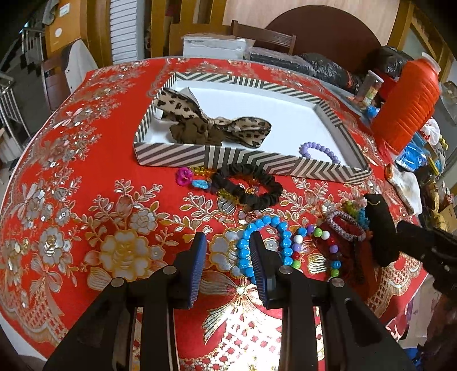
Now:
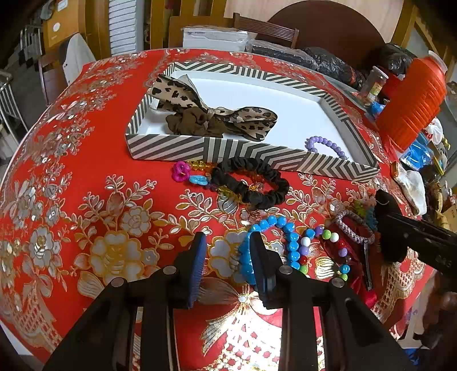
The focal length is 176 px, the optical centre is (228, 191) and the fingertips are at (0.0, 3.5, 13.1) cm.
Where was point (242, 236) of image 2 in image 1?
[240, 234]
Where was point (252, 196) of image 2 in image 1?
[248, 197]
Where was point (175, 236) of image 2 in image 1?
[179, 234]
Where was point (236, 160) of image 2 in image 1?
[234, 166]
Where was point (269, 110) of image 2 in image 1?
[264, 120]
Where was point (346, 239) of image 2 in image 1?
[336, 237]
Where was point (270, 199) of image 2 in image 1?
[265, 200]
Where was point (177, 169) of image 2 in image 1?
[181, 174]
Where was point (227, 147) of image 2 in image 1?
[225, 154]
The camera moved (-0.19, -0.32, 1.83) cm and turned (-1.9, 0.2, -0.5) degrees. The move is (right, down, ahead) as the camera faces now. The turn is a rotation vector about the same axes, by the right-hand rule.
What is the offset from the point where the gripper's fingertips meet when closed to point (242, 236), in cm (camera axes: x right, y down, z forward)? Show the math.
Same point in image 1: (240, 234)
Lens distortion: small
With the camera's turn undone = (240, 234) rotated by (1.9, -0.2, 0.5) degrees = (239, 228)
Shift in y = 228 - 236 = -8 px, too small to triangulate
Depth ≈ 14.7 cm
Right of the camera = (x - centre x) * depth / focal length = (242 - 228) * 14.7 / 176 = 1.2 cm
Down from the camera = (y - centre y) * depth / focal length = (236 - 191) * 14.7 / 176 = 3.8 cm
From the fingertips = (right, down, depth) - fingertips = (1.2, 3.8, 14.7) - (0.0, 3.5, 13.1) = (1.2, 0.3, 1.6) cm
Is that point where the fingertips would close? maybe
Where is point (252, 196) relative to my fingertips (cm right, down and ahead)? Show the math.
Same point in image 1: (248, 197)
Lens distortion: small
With the camera's turn undone = (248, 197) rotated by (1.9, -0.2, 0.5) degrees = (247, 191)
Shift in x = 247 - 252 = -5 px, too small to triangulate
Depth ≈ 14.5 cm
Right of the camera = (x - centre x) * depth / focal length = (252 - 228) * 14.5 / 176 = 2.0 cm
Down from the camera = (y - centre y) * depth / focal length = (196 - 191) * 14.5 / 176 = 0.4 cm
From the fingertips = (right, down, depth) - fingertips = (2.0, 0.4, 14.5) - (0.0, 3.5, 13.1) = (2.0, -3.1, 1.4) cm
Is that point where the fingertips would close? no
